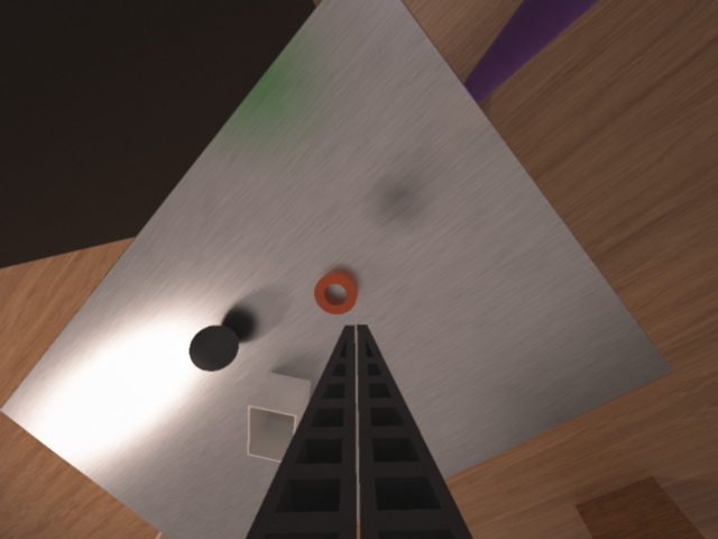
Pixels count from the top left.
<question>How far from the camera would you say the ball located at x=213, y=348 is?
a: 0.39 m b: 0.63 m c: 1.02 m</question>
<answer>a</answer>
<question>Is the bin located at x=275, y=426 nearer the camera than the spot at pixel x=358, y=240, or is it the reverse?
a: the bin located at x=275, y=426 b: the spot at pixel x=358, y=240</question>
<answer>b</answer>
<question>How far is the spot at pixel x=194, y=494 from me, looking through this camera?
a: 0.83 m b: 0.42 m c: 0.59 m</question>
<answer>c</answer>
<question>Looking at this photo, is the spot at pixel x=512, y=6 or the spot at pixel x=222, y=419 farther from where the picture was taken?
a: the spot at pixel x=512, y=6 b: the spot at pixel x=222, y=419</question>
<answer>a</answer>
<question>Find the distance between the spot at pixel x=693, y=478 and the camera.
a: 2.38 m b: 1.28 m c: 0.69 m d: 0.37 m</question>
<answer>b</answer>
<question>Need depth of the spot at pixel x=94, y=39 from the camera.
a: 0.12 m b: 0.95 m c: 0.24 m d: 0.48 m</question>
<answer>d</answer>
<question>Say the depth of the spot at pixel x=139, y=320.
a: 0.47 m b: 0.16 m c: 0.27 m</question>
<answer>a</answer>
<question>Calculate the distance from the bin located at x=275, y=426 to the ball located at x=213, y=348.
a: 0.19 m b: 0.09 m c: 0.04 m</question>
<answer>a</answer>
